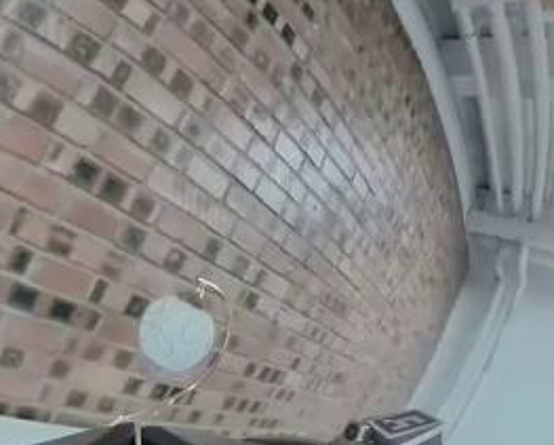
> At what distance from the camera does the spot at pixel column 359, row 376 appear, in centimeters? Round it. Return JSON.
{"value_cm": 160}
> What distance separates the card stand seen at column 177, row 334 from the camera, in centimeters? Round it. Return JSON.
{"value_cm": 51}
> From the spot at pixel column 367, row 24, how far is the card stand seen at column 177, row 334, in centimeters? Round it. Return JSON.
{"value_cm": 114}
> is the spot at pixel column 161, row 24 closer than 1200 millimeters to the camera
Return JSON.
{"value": true}
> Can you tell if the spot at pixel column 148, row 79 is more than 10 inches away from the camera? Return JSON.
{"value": true}
